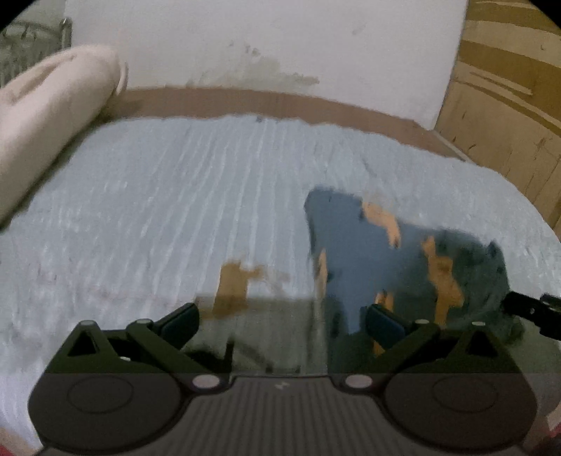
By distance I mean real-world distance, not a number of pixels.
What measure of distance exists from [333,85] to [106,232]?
4.260 feet

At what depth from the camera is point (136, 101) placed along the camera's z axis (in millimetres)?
851

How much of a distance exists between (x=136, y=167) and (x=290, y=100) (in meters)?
0.89

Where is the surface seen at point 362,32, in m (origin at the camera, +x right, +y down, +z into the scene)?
(0.390, -1.046, 0.947)

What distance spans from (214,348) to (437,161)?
0.61 meters

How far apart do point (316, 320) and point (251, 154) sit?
0.31 meters

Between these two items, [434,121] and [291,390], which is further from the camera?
[434,121]

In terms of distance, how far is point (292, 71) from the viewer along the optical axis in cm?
110.9

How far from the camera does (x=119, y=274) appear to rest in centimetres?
18.9

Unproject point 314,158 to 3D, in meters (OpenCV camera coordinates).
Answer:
(0.050, -0.141, 0.421)

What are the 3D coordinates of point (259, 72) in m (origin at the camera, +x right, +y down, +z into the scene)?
(-0.125, -0.854, 1.110)

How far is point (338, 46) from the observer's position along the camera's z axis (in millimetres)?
1009

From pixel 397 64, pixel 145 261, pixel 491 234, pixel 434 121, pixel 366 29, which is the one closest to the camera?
pixel 145 261

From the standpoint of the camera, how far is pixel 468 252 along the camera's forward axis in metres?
0.22

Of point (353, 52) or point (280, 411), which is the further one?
point (353, 52)

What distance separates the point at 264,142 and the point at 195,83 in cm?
104.5

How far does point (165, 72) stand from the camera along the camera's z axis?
1065 mm

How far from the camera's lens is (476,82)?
83.7 centimetres

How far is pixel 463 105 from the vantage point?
97.2cm

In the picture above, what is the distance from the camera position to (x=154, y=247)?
0.22m

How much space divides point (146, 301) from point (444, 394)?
0.19m

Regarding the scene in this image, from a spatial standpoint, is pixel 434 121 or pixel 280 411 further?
pixel 434 121

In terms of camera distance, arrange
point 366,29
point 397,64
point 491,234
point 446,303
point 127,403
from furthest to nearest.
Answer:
point 397,64 → point 366,29 → point 491,234 → point 446,303 → point 127,403
